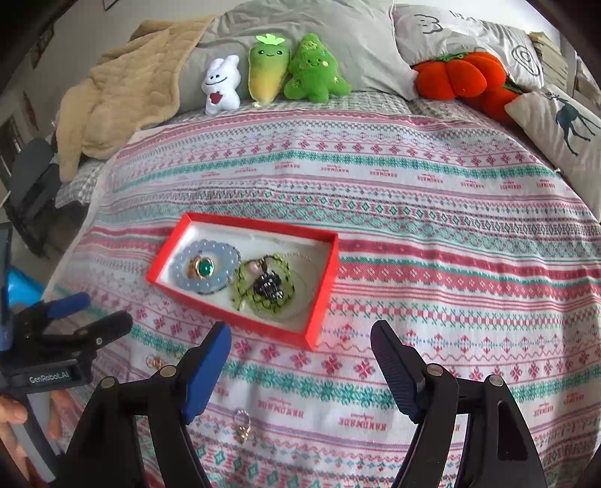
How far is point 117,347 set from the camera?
20.7 cm

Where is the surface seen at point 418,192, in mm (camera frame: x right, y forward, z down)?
(162, 280, -99)

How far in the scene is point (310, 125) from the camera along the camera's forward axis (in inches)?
13.67

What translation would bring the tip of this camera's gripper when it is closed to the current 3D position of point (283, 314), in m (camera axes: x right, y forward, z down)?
(-0.015, 0.052, 0.004)

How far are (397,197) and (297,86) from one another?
1.350ft

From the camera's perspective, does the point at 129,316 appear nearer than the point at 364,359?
Yes

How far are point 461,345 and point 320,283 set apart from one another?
149mm

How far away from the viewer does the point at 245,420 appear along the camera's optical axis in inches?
6.55

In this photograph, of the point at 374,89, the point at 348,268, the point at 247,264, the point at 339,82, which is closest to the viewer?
the point at 247,264

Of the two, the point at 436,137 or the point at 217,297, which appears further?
the point at 436,137

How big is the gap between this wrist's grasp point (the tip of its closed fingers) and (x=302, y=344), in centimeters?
5.6

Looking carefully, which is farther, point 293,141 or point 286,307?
point 293,141

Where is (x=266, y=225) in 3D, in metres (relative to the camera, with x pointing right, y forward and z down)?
(-0.032, 0.214, -0.036)

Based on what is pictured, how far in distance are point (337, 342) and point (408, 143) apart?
31.5 cm

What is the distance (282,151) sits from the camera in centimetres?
33.8

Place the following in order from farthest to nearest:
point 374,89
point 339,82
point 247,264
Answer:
point 374,89 → point 339,82 → point 247,264

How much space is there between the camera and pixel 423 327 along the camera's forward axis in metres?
0.184

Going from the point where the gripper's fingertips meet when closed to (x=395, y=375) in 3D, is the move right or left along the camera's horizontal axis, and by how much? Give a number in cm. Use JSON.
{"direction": "right", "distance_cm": 3.7}

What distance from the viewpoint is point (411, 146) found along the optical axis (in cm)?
30.1

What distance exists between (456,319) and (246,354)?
20.5cm

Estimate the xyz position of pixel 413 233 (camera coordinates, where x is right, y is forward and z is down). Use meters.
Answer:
(0.128, 0.241, -0.035)

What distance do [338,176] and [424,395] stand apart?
301mm

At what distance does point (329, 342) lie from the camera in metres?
0.199

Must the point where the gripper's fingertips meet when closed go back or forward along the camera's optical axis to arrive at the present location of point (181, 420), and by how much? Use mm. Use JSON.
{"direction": "back", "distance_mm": 78}

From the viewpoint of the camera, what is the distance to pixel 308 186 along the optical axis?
12.06 inches

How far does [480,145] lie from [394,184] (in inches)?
7.27

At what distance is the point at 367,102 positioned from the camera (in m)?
0.461
